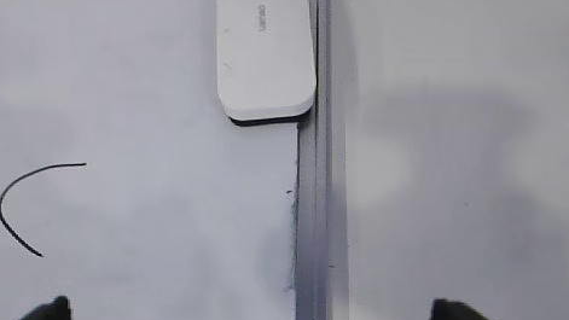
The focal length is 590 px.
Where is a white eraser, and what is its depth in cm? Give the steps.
Position in the image: (266, 64)
Endpoints: (217, 44), (312, 38)
Size in the image = √((312 − 217)² + (44 − 38)²) = 95 px
Real size ≈ 6.2 cm
Distance from the camera = focal length × real size / size in the image = 590 × 6.2 / 95 = 38.5 cm
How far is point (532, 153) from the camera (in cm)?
36.3
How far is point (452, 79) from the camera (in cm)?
39.5
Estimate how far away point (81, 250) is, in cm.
35.4
